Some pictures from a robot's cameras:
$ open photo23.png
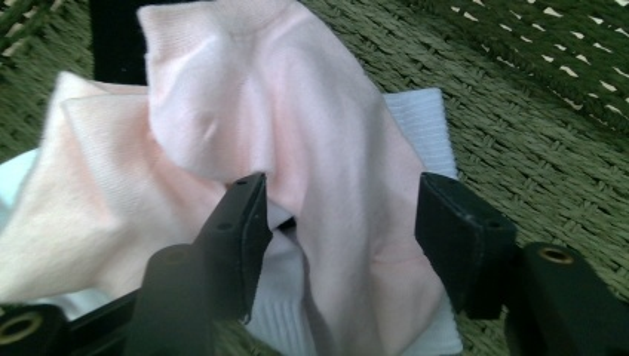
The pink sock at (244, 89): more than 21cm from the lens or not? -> No
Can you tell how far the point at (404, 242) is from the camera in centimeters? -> 11.1
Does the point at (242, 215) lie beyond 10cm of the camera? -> No
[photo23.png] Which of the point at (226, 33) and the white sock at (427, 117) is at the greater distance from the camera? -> white sock at (427, 117)
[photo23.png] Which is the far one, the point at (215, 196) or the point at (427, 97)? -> point at (427, 97)
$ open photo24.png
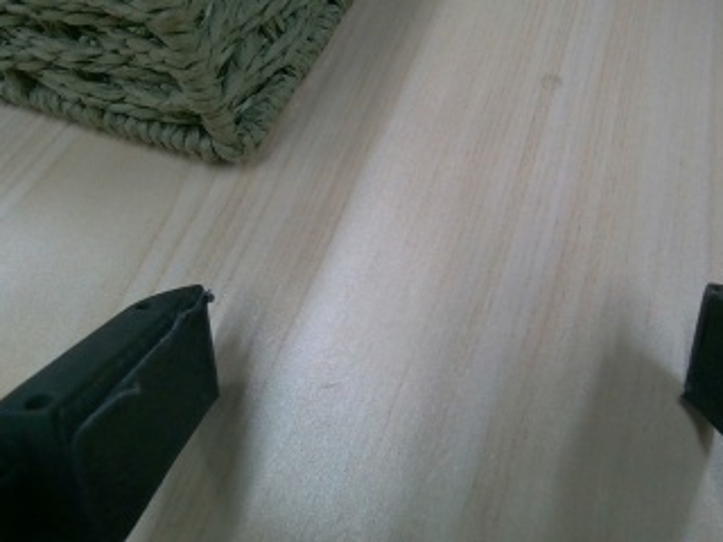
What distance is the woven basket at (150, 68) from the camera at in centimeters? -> 11.0
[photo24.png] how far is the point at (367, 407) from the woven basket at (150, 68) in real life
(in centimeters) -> 8.6
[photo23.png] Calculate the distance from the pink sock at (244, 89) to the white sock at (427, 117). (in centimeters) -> 8.4
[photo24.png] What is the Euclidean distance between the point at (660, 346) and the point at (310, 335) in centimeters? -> 7.3
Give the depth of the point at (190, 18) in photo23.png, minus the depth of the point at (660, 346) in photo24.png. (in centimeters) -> 2.5
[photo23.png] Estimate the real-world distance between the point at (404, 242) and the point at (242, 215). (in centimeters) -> 6.1
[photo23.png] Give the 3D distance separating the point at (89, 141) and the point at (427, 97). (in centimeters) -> 13.5
